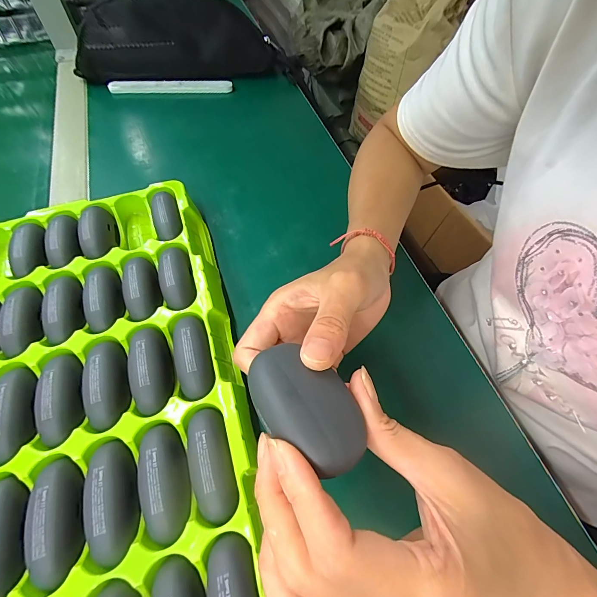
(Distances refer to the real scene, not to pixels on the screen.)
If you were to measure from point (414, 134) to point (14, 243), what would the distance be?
1.224 feet

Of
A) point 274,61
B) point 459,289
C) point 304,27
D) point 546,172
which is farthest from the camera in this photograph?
point 304,27

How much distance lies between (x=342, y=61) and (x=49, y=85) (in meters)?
0.97

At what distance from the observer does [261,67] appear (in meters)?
0.49

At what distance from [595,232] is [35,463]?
14.42 inches

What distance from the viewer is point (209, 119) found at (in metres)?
0.46

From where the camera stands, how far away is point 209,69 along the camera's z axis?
0.50 metres

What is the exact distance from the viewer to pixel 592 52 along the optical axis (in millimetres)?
165

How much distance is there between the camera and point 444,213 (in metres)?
0.83

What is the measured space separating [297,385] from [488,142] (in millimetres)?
267

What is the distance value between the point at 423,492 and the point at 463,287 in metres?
0.31

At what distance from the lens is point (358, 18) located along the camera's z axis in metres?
1.19

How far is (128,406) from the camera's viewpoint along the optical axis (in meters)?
0.23

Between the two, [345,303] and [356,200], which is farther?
[356,200]

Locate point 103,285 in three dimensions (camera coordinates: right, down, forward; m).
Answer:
(-0.159, -0.011, 0.274)

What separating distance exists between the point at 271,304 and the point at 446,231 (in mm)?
764

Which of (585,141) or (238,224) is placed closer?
(585,141)

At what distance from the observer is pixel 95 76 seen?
484 mm

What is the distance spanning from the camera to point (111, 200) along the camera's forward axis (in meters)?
0.33

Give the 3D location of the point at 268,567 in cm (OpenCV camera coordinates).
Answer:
(-1.2, 10.8, 13.3)

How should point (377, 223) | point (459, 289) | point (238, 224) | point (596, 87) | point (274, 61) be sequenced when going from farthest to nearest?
point (274, 61) → point (459, 289) → point (238, 224) → point (377, 223) → point (596, 87)

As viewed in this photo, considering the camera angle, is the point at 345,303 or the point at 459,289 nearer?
the point at 345,303

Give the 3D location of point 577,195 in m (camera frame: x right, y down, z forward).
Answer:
(0.167, -0.062, 0.195)
